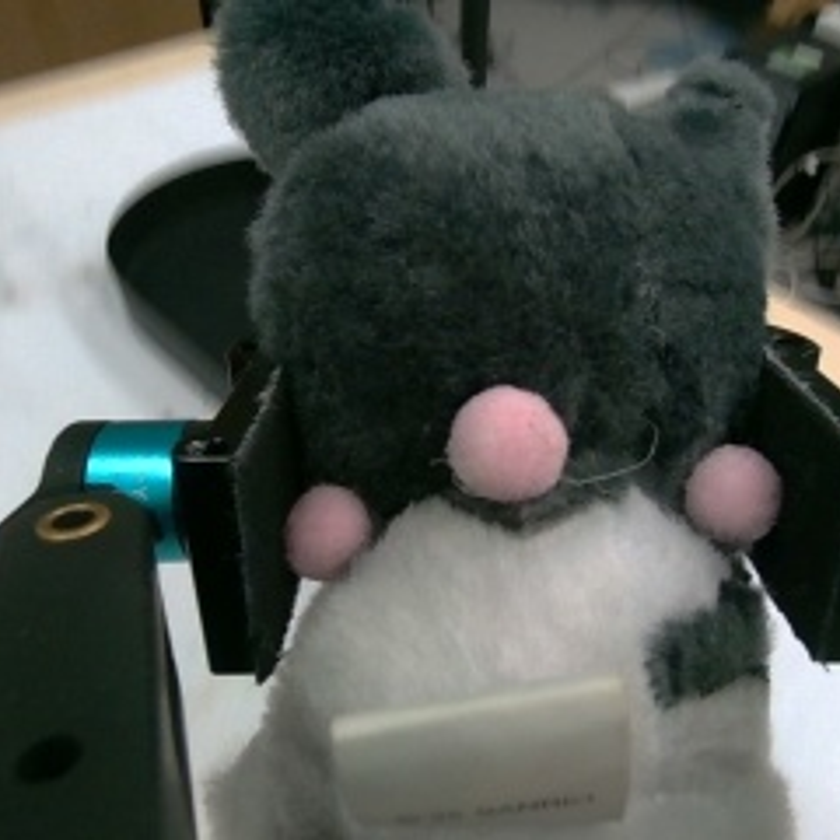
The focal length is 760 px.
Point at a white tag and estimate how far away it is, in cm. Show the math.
Pixel: (512, 757)
Endpoints: (334, 755), (628, 748)
Size in pixels = √((628 - 334)² + (755 - 748)²) = 294 px
Physical size ≈ 2.6 cm
Distance from the camera = focal length × physical size / size in pixels = 760 × 2.6 / 294 = 6.7 cm
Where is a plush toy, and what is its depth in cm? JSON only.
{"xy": [512, 239], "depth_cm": 8.4}
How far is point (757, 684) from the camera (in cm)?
8.4
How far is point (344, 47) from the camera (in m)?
0.095
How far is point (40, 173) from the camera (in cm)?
46.0
